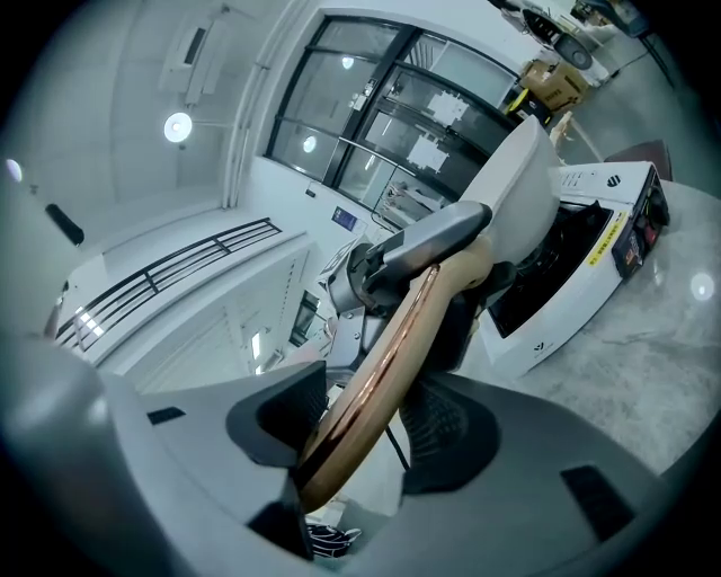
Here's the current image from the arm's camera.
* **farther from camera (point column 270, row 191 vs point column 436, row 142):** point column 270, row 191
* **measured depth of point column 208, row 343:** 2.05 m
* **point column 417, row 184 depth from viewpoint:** 2.33 m
